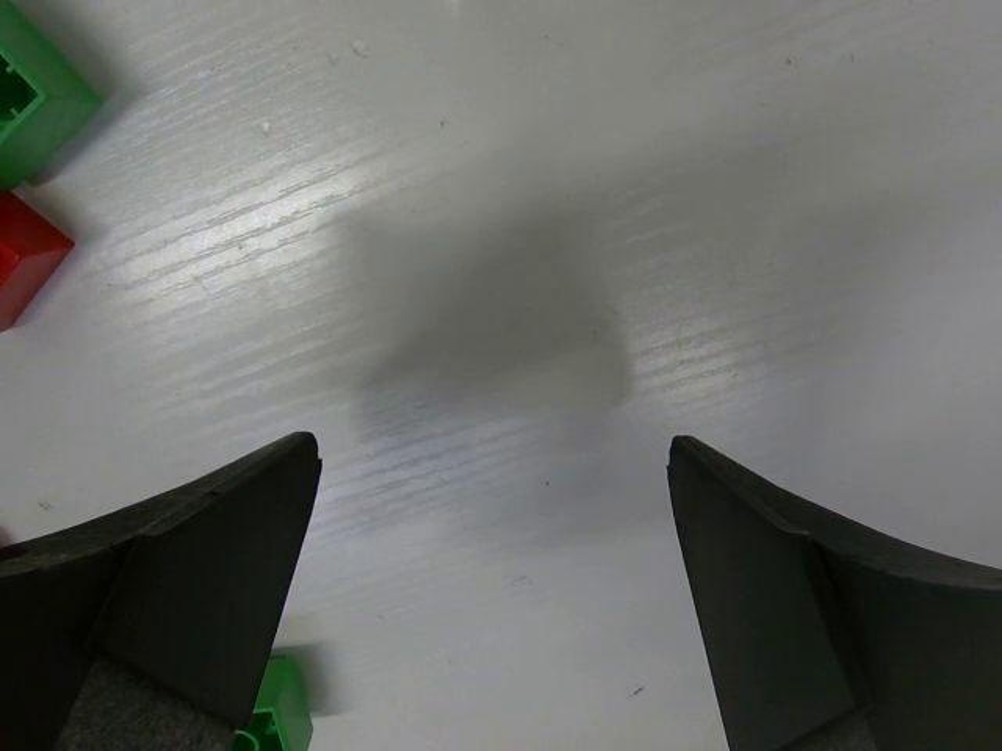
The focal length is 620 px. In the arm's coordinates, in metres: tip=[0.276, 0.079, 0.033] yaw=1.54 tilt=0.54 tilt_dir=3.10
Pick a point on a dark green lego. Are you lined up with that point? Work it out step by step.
Dark green lego: at (47, 102)
Where the gripper would land: (494, 412)
Error right in the image ≈ -0.087 m
Error up in the image ≈ 0.077 m
Image right, in the arm's axes = (cos(yaw), sin(yaw)) = (cos(1.54), sin(1.54)) = (0.031, 1.000)
Image up, in the arm's axes = (-sin(yaw), cos(yaw)) = (-1.000, 0.031)
Move = error right * image right + error up * image up = -0.087 * (0.031, 1.000) + 0.077 * (-1.000, 0.031) = (-0.080, -0.085) m
New position = tip + move = (0.276, 0.079) + (-0.080, -0.085) = (0.196, -0.006) m
Distance to move = sqrt((-0.080)^2 + (-0.085)^2) = 0.117 m
Lined up (within 0.02 m)? 0.117 >= 0.02, so no
